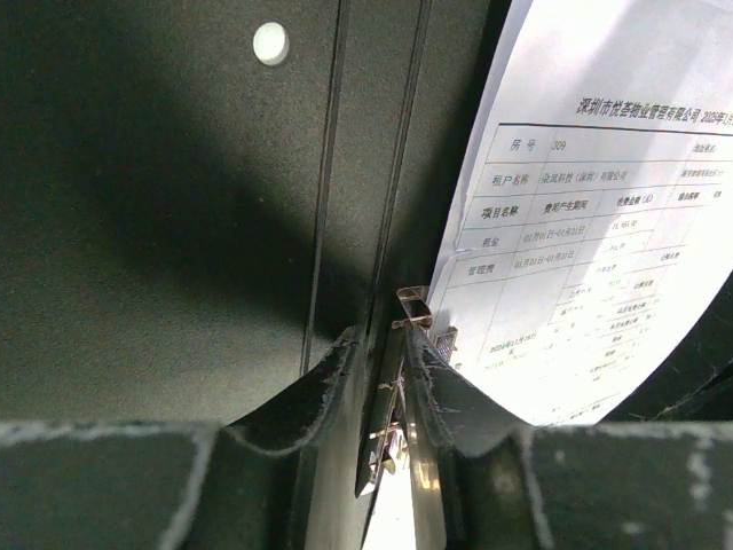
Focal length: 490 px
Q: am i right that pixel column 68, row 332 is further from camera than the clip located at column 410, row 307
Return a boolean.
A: False
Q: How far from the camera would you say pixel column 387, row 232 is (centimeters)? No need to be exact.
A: About 14 cm
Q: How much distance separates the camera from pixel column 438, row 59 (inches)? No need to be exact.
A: About 5 in
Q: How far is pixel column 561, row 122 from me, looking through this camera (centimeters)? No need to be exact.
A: About 14 cm
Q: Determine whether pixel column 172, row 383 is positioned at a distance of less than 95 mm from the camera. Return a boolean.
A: False
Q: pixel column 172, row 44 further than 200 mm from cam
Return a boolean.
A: False
